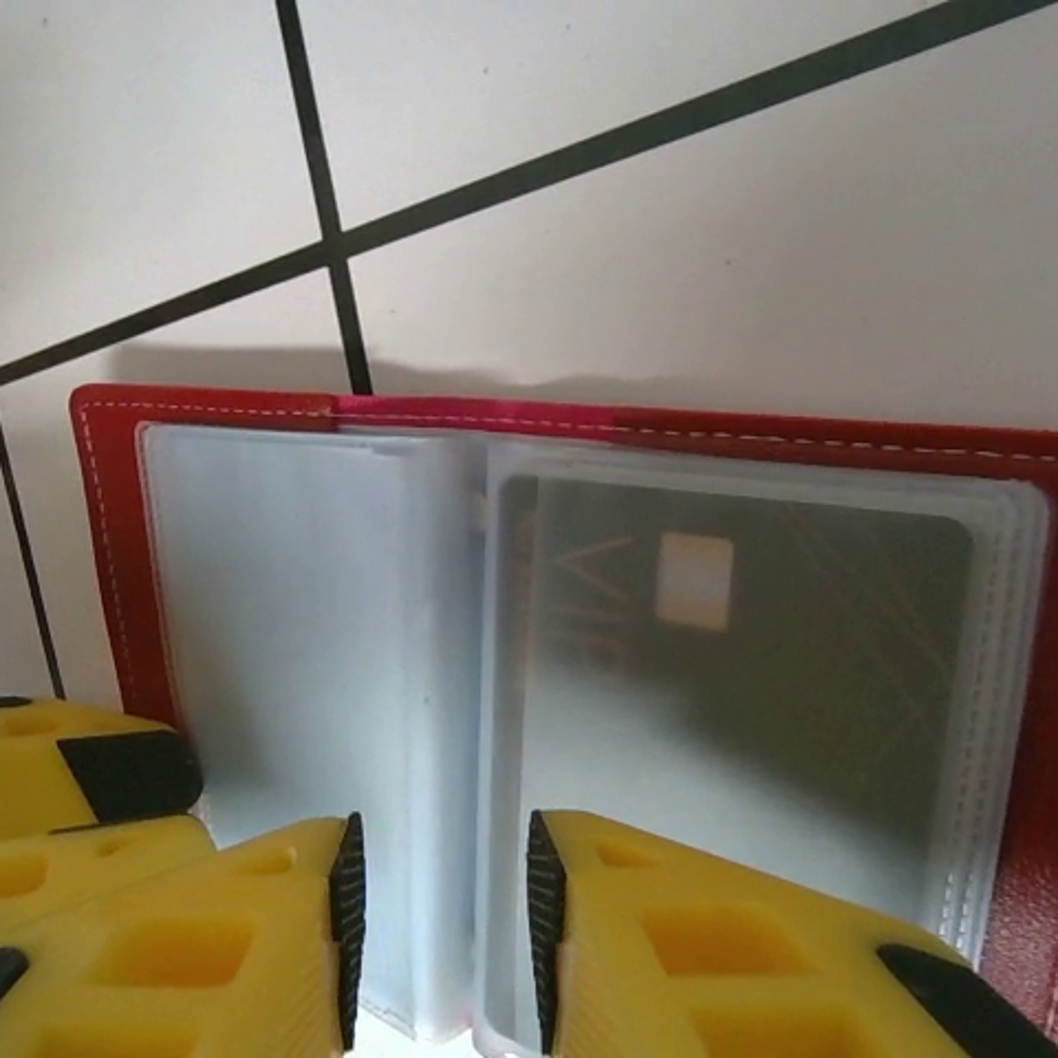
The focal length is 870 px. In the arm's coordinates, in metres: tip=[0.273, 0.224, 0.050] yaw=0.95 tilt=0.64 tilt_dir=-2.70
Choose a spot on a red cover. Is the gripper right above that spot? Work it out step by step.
Red cover: pixel (1052, 935)
Going straight down, the gripper lands at: (568, 757)
Error right in the image ≈ 0.055 m
Error up in the image ≈ -0.010 m
Image right, in the arm's axes = (cos(yaw), sin(yaw)) = (cos(0.95), sin(0.95)) = (0.582, 0.813)
Image up, in the arm's axes = (-sin(yaw), cos(yaw)) = (-0.813, 0.582)
Move = error right × image right + error up × image up = 0.055 × (0.582, 0.813) + (-0.010) × (-0.813, 0.582) = (0.040, 0.039) m
New position = tip + move = (0.273, 0.224) + (0.040, 0.039) = (0.313, 0.263) m
Distance to move = √(0.040² + 0.039²) = 0.056 m
Lined up (within 0.02 m)? 0.056 ≥ 0.02, so no
